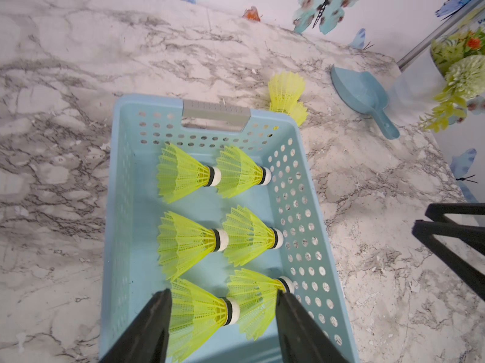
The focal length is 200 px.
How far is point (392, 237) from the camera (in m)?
0.36
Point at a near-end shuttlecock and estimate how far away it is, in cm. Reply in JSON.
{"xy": [252, 237], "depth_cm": 22.8}
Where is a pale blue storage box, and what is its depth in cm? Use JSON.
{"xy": [147, 125], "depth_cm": 22.5}
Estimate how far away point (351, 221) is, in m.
0.35
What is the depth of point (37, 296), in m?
0.19
